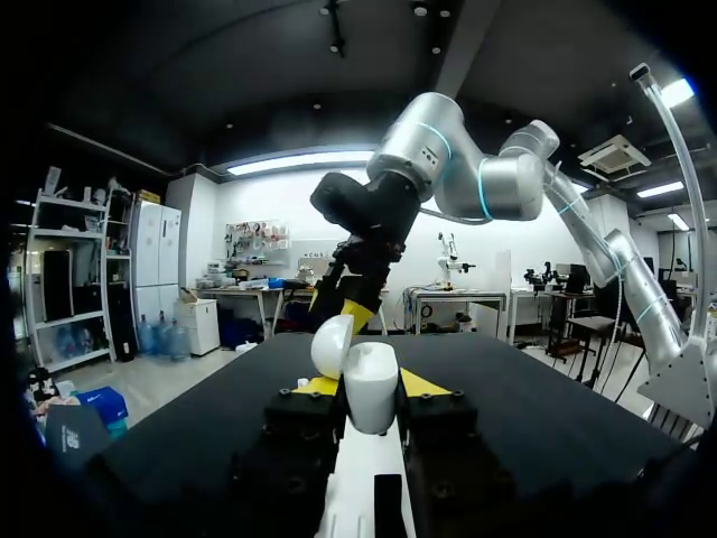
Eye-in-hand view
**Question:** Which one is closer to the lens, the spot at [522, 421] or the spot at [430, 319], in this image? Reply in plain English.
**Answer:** The nearer to the camera, of the spot at [522, 421] and the spot at [430, 319], is the spot at [522, 421].

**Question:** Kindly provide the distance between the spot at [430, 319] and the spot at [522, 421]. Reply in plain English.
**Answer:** The Euclidean distance from the spot at [430, 319] to the spot at [522, 421] measures 2.96 metres.

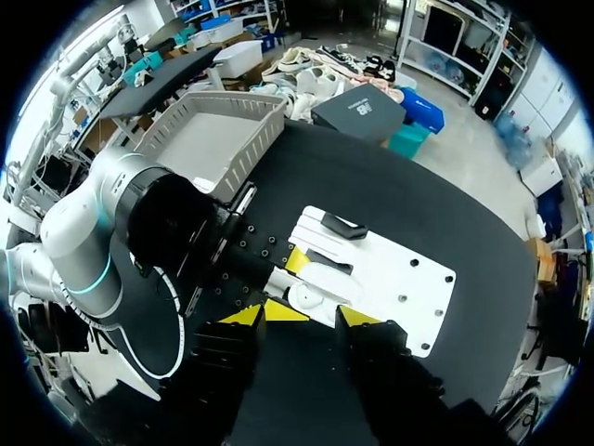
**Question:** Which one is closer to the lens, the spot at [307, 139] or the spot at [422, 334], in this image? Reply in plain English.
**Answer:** The nearer to the camera, of the spot at [307, 139] and the spot at [422, 334], is the spot at [422, 334].

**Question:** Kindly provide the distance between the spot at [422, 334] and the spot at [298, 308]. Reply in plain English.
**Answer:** The Euclidean distance from the spot at [422, 334] to the spot at [298, 308] measures 0.25 metres.

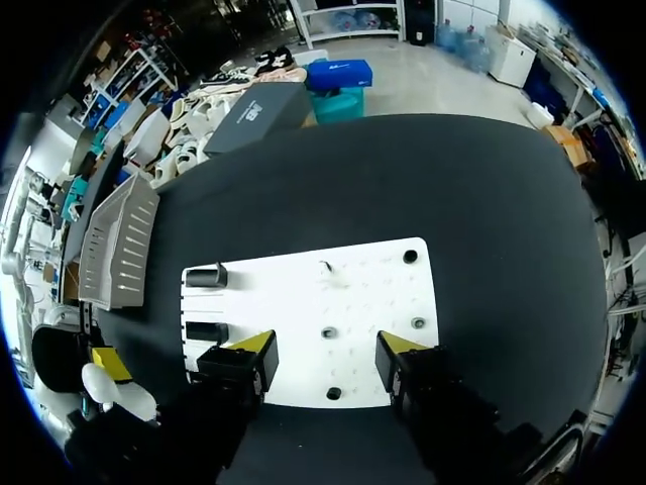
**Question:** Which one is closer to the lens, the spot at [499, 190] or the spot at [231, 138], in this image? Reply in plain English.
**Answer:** The nearer to the camera, of the spot at [499, 190] and the spot at [231, 138], is the spot at [499, 190].

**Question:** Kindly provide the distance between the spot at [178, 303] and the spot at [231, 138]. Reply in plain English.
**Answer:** The Euclidean distance from the spot at [178, 303] to the spot at [231, 138] measures 0.46 metres.

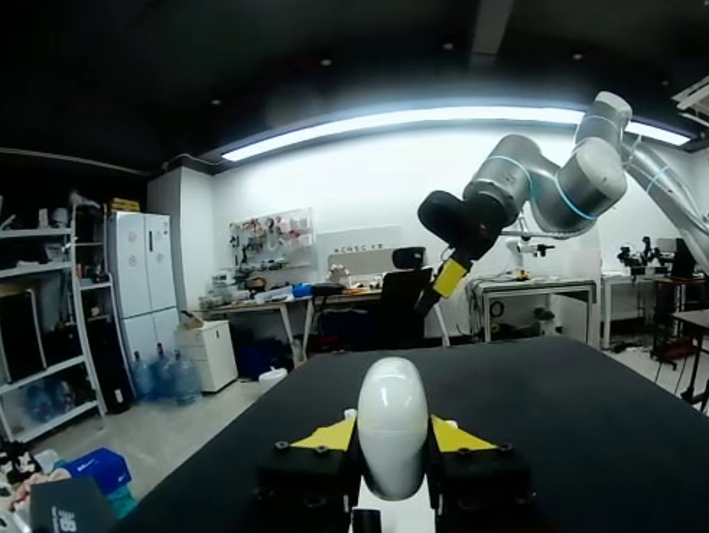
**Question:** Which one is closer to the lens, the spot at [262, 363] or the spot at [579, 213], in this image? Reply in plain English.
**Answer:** The nearer to the camera, of the spot at [262, 363] and the spot at [579, 213], is the spot at [579, 213].

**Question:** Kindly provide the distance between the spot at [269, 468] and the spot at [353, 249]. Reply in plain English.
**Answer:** The Euclidean distance from the spot at [269, 468] to the spot at [353, 249] measures 3.23 metres.

